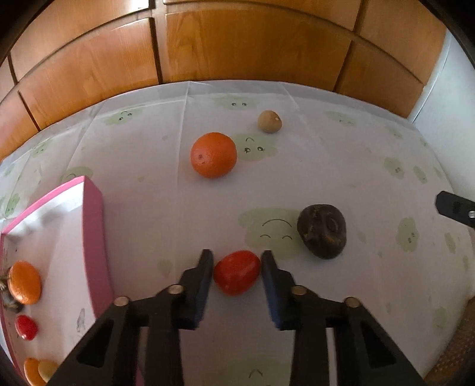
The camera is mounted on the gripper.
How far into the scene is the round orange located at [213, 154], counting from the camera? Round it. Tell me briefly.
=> 5 in or so.
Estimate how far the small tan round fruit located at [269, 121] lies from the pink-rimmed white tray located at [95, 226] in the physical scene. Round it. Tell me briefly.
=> 8 in
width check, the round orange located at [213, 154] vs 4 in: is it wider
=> no
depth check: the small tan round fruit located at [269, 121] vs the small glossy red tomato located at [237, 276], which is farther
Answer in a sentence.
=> The small tan round fruit is further away.
